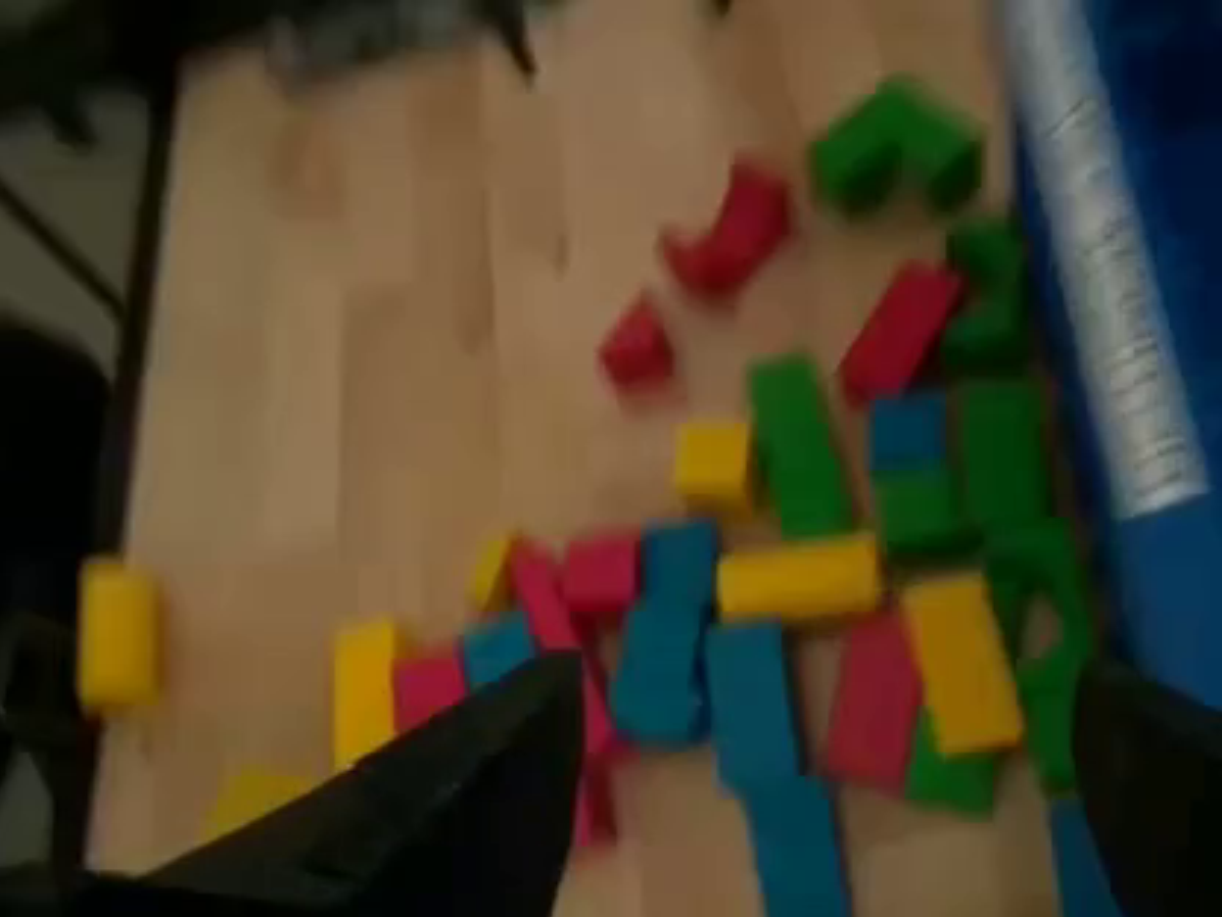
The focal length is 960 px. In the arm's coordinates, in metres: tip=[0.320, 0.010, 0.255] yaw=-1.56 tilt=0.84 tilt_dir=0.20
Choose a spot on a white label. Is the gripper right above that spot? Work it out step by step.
White label: at (1117, 310)
Spot straight below the gripper: (920, 903)
Gap right in the image ≈ 0.053 m
Gap up in the image ≈ 0.090 m
Image right, in the arm's axes = (cos(yaw), sin(yaw)) = (cos(-1.56), sin(-1.56)) = (0.011, -1.000)
Image up, in the arm's axes = (-sin(yaw), cos(yaw)) = (1.000, 0.011)
Move = gap right × image right + gap up × image up = 0.053 × (0.011, -1.000) + 0.090 × (1.000, 0.011) = (0.091, -0.052) m
New position = tip + move = (0.320, 0.010) + (0.091, -0.052) = (0.411, -0.042) m
Distance to move = √(0.091² + (-0.052)²) = 0.105 m
Lined up (within 0.02 m)? 0.105 ≥ 0.02, so no
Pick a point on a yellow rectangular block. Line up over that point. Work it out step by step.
Yellow rectangular block: at (118, 621)
Spot straight below the gripper: (920, 903)
Gap right in the image ≈ -0.346 m
Gap up in the image ≈ 0.120 m
Image right, in the arm's axes = (cos(yaw), sin(yaw)) = (cos(-1.56), sin(-1.56)) = (0.011, -1.000)
Image up, in the arm's axes = (-sin(yaw), cos(yaw)) = (1.000, 0.011)
Move = gap right × image right + gap up × image up = -0.346 × (0.011, -1.000) + 0.120 × (1.000, 0.011) = (0.116, 0.347) m
New position = tip + move = (0.320, 0.010) + (0.116, 0.347) = (0.436, 0.357) m
Distance to move = √(0.116² + 0.347²) = 0.366 m
Lined up already (within 0.02 m)? 0.366 ≥ 0.02, so no
